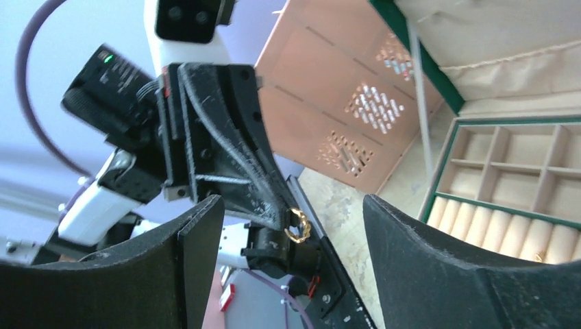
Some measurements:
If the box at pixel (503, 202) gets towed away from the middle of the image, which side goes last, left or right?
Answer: Left.
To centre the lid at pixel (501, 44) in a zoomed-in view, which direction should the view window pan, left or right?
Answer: Right.
